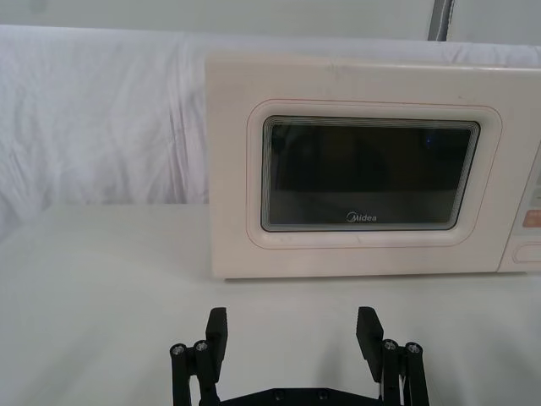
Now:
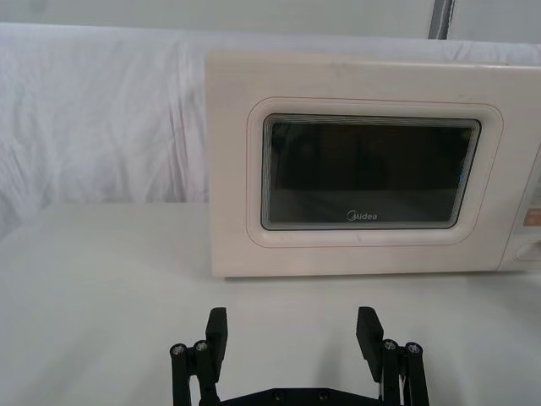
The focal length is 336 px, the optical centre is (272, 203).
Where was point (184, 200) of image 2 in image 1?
[184, 201]
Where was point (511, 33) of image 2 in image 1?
[511, 35]
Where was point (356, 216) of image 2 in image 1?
[355, 217]
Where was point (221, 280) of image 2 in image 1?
[221, 281]
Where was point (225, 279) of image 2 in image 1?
[225, 280]
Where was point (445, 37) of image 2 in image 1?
[444, 39]
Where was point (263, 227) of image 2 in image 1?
[263, 229]
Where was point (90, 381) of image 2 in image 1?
[91, 383]
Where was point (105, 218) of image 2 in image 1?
[105, 220]
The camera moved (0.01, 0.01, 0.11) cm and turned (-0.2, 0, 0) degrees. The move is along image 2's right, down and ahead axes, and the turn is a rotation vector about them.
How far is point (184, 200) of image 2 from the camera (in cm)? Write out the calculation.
In image 1: (184, 201)
Lens distortion: small
Corrected for the turn = (184, 201) rotated by (0.2, 0, 0) degrees = (184, 200)
Parallax in x = 184 - 184 = 0 px, too small to triangulate
Estimated depth ~ 71.3 cm
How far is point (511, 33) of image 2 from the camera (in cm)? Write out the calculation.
In image 1: (511, 35)
Lens distortion: small
Corrected for the turn = (511, 35) rotated by (0.2, 0, 0) degrees = (511, 34)
Parallax in y = 34 - 33 = 1 px, too small to triangulate
Estimated depth ~ 85.9 cm
